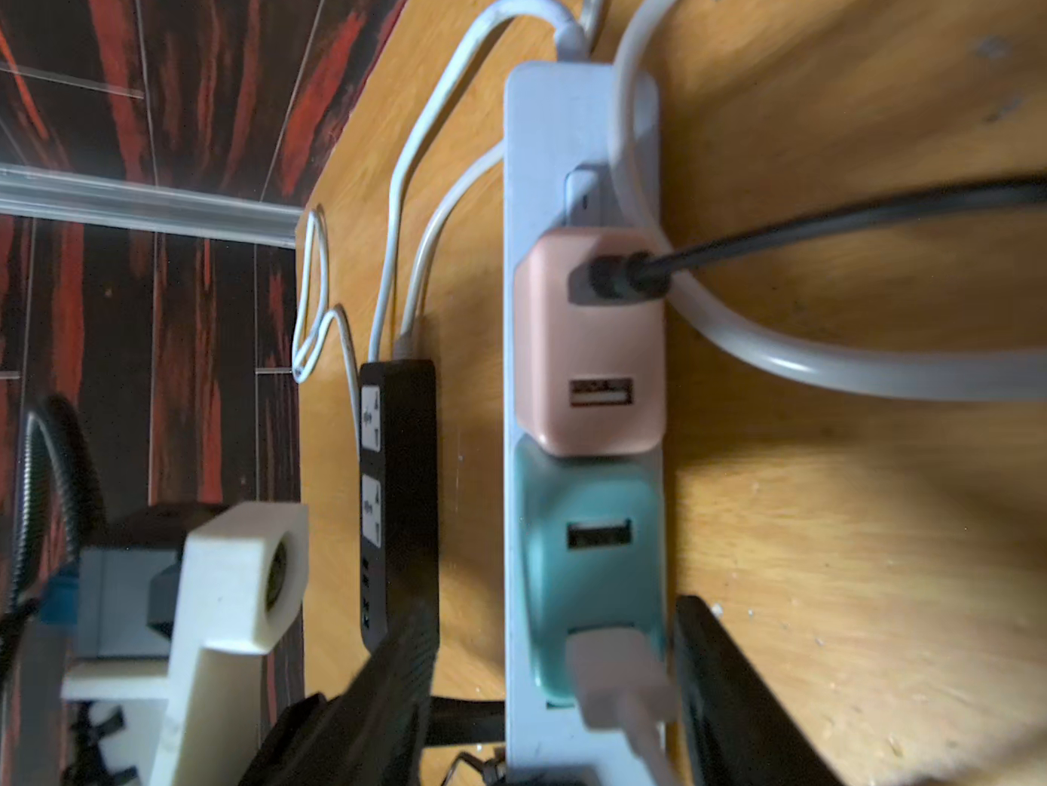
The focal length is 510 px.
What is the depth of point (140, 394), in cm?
61.3
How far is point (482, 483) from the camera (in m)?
0.248
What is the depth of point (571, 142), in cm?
13.1
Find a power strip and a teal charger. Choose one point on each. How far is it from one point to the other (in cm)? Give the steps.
Power strip: pixel (558, 94), depth ≈ 13.2 cm
Teal charger: pixel (588, 578), depth ≈ 11.1 cm
Gap across the image ≈ 10.8 cm
Depth gap = 13.2 − 11.1 = 2.1 cm
Straight-line distance = √(gap across the image² + depth gap²) = √(10.8² + 2.1²) = 11.0 cm
